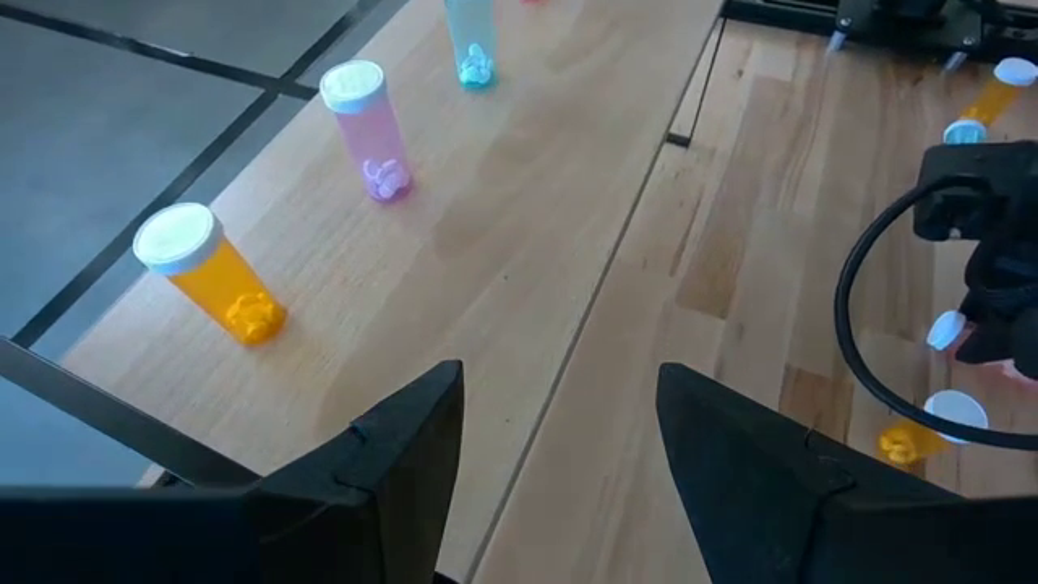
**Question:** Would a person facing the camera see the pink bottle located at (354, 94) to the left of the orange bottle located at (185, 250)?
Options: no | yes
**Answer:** yes

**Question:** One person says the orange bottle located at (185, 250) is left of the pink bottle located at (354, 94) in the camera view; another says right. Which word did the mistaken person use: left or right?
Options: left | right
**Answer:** right

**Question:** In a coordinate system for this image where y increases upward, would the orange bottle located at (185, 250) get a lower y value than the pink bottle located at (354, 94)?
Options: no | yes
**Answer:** yes

